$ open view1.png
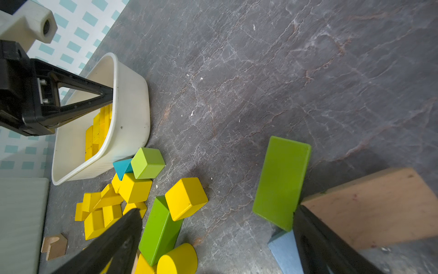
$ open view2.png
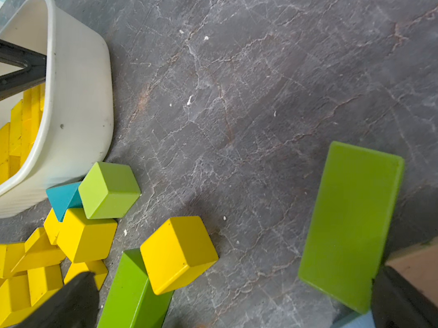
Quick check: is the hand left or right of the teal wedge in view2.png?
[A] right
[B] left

A

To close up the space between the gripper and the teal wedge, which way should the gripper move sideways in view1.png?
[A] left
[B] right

A

